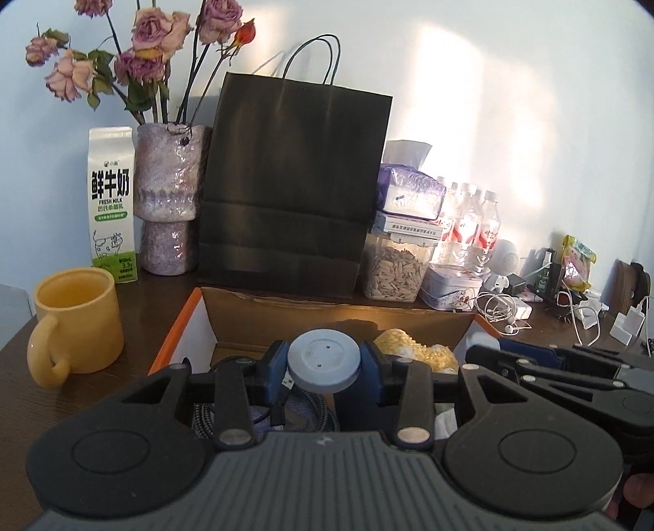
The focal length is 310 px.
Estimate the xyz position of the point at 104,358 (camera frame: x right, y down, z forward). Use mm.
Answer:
(-220, 85, 238)

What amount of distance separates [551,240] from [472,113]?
0.43m

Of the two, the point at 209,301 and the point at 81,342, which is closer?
the point at 81,342

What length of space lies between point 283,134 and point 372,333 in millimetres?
300

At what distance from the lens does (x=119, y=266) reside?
0.39m

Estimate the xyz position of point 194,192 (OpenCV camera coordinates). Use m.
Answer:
(-0.197, -0.121, 0.422)

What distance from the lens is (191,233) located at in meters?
0.46

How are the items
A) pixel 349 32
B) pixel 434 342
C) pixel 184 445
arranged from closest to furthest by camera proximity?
pixel 184 445, pixel 434 342, pixel 349 32

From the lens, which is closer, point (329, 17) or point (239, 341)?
point (239, 341)

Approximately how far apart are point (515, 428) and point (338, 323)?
10.72 inches

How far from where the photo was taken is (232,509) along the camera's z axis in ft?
0.12

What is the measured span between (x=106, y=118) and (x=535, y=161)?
94.9 centimetres

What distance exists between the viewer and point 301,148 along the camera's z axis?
1.368ft

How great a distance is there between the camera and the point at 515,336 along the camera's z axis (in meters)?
0.46

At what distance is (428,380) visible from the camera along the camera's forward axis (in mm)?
85

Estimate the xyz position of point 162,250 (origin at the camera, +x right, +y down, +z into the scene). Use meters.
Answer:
(-0.258, -0.036, 0.438)

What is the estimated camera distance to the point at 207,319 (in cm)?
29.9

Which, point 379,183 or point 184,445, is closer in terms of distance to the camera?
point 184,445

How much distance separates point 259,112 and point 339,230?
216mm

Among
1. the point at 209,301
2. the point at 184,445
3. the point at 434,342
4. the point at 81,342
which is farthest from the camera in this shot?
the point at 434,342

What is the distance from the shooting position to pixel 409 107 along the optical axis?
1.656 ft

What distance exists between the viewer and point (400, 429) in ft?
0.20

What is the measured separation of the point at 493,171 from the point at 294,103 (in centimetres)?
45.5
